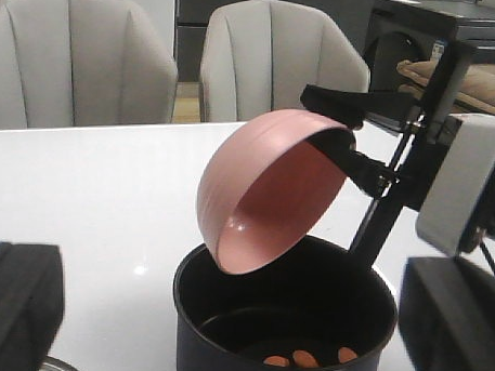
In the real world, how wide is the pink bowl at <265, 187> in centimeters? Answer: Somewhere near 11.5 centimetres.
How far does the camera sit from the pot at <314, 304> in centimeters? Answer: I'd say 47.8 centimetres.
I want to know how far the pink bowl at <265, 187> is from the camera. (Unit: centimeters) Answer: I'd estimate 42.2 centimetres.
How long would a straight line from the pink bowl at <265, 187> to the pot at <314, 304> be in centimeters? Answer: 13.0 centimetres or so.
